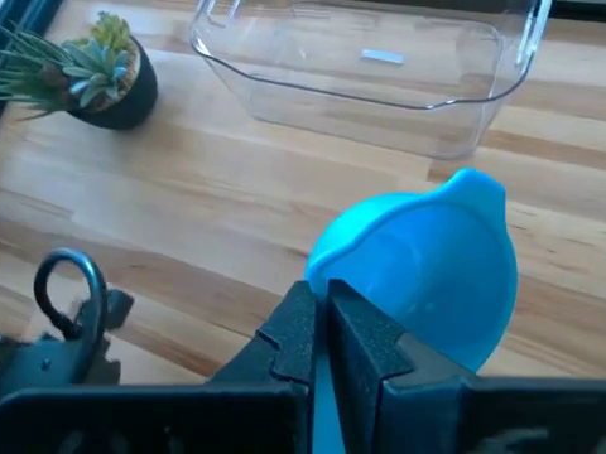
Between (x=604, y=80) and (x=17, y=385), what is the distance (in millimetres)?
488

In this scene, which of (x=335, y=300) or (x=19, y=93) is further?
(x=19, y=93)

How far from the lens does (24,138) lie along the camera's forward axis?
0.479m

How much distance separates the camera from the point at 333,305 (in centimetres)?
8.9

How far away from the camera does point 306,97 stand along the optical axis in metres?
0.415

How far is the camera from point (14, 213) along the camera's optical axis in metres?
0.447

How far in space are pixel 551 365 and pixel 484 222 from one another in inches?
9.89

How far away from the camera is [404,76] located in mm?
401

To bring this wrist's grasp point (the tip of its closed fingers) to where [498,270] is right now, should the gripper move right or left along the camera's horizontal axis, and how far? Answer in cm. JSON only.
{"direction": "right", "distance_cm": 5.3}

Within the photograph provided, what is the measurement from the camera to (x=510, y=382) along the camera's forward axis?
1.45 inches

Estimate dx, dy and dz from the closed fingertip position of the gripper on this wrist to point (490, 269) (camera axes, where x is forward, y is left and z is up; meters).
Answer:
(0.015, -0.051, 0.006)

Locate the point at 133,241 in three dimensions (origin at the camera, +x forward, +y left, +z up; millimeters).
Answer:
(407, 173, -15)

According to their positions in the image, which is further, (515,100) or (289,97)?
(289,97)

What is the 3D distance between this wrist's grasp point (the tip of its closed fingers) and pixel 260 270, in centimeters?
26.7

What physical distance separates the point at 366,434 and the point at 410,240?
0.069 meters

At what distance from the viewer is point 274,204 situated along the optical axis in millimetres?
388

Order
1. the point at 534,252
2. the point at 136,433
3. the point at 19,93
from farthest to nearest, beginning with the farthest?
the point at 19,93 → the point at 534,252 → the point at 136,433

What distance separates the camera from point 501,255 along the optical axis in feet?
0.403

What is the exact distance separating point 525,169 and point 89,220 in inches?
16.67

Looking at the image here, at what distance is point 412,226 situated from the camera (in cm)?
12.2

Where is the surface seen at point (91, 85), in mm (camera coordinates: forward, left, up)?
(359, 191, 128)

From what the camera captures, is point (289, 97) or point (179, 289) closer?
point (179, 289)

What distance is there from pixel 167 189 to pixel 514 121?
33.3cm

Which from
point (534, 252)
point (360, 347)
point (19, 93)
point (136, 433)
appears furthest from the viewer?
point (19, 93)

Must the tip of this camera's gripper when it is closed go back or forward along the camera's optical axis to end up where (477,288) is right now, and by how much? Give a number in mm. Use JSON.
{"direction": "forward", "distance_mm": 18}

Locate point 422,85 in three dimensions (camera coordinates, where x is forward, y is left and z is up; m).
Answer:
(0.395, -0.112, 0.135)

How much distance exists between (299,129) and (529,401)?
38.8 cm
